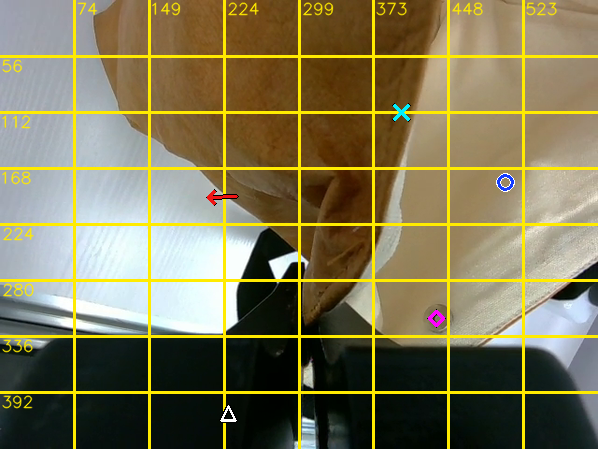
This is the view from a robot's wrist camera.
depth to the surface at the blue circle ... 20.4 centimeters.
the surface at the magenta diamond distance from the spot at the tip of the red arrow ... 22.2 centimeters.
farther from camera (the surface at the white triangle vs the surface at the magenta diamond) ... The surface at the magenta diamond.
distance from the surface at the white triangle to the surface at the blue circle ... 21.5 centimeters.
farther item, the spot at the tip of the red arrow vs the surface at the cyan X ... The spot at the tip of the red arrow.
